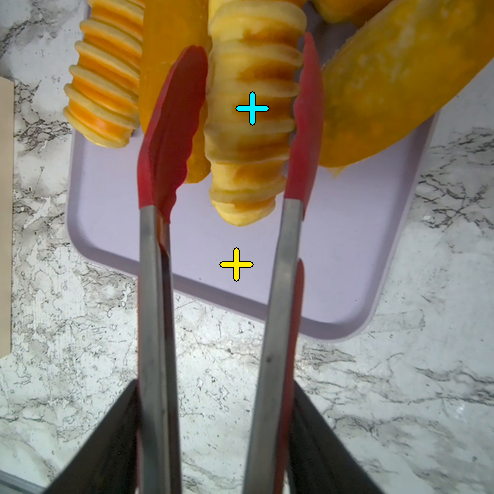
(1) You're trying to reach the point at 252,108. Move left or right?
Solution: Pretty sure it's right.
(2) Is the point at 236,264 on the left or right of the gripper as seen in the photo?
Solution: Right, I think.
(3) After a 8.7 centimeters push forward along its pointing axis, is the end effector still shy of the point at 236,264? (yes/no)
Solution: yes
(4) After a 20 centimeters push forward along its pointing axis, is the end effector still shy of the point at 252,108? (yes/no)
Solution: no
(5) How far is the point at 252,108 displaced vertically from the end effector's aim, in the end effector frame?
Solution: I'd say 8.1 centimeters up.
